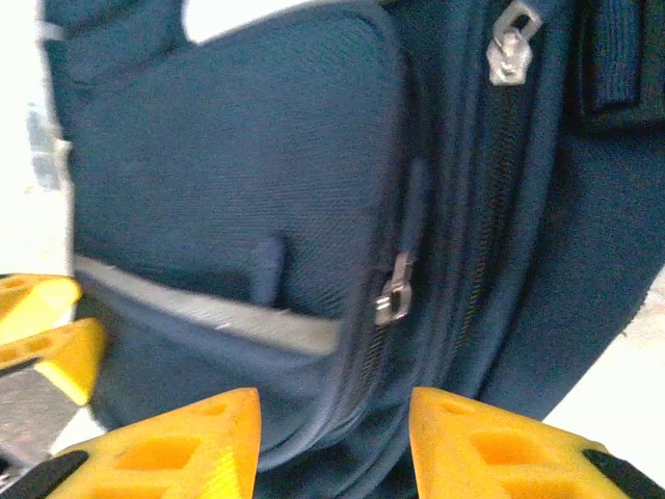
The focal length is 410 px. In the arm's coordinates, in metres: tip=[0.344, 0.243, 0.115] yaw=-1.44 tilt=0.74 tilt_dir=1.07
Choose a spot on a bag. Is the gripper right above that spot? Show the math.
Bag: pixel (345, 205)
Going straight down, the gripper lands at: (415, 362)
Gap right in the picture ≈ -0.019 m
Gap up in the picture ≈ 0.050 m
Picture right, in the arm's axes = (cos(yaw), sin(yaw)) = (cos(-1.44), sin(-1.44)) = (0.130, -0.991)
Picture up, in the arm's axes = (-sin(yaw), cos(yaw)) = (0.991, 0.130)
Move = gap right × picture right + gap up × picture up = -0.019 × (0.130, -0.991) + 0.050 × (0.991, 0.130) = (0.047, 0.025) m
New position = tip + move = (0.344, 0.243) + (0.047, 0.025) = (0.391, 0.268) m
Length of the move = √(0.047² + 0.025²) = 0.053 m
Lined up (within 0.02 m)? 0.053 ≥ 0.02, so no
